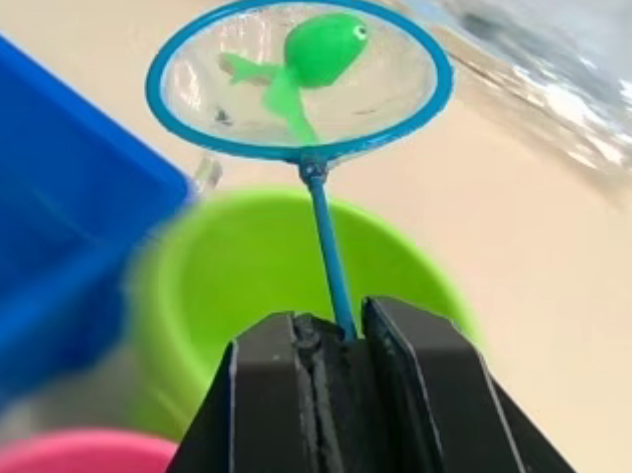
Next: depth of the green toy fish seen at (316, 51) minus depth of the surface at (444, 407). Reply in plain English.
The depth of the green toy fish seen at (316, 51) minus the depth of the surface at (444, 407) comes out to 5.1 in.
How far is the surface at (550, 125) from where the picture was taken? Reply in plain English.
In this image, the depth of the surface at (550, 125) is roughly 22.3 in.
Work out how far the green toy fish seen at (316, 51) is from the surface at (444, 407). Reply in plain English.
Straight-line distance, the green toy fish seen at (316, 51) to the surface at (444, 407): 5.6 in.
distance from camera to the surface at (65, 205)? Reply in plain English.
The scene depth at the surface at (65, 205) is 12.4 in.
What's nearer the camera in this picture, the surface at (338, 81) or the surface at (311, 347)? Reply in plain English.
From the camera's viewpoint, the closer of the surface at (338, 81) and the surface at (311, 347) is the surface at (311, 347).
